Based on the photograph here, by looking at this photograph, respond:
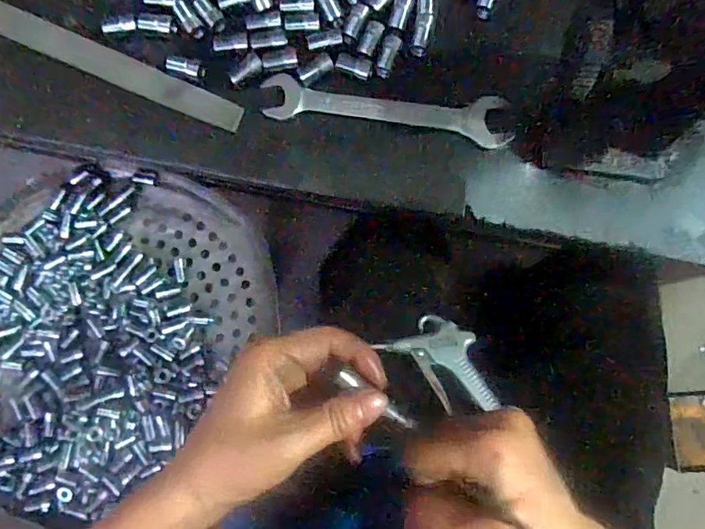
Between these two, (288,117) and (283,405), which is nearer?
(283,405)

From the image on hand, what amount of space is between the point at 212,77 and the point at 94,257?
299 mm

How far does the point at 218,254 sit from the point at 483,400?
0.325 m

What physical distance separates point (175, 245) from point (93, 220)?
0.313 feet

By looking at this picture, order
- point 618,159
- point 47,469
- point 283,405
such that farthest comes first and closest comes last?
point 47,469 → point 618,159 → point 283,405

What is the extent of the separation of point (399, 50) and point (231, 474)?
0.299 meters

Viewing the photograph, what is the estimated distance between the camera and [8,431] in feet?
1.849

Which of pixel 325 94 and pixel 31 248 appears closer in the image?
pixel 325 94

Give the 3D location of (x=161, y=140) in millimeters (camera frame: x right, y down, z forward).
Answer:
(-215, -140, 581)

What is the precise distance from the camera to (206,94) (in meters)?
0.385

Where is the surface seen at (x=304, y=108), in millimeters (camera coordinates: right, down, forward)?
(-35, -113, 376)

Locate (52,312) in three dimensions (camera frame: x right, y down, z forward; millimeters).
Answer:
(-332, 53, 573)

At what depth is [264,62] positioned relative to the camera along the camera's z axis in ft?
1.238

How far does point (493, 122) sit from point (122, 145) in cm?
42.4

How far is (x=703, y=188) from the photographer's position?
353 mm

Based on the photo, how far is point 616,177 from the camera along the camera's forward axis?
1.173ft

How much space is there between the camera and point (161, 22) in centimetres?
38.4

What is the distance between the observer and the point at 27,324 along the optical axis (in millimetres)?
572

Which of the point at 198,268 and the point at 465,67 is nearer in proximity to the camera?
the point at 465,67

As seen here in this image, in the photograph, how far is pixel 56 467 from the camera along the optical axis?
21.61 inches

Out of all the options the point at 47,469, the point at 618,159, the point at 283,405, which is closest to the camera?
the point at 283,405

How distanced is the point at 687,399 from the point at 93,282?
93.2 cm

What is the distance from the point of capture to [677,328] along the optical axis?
0.941 m
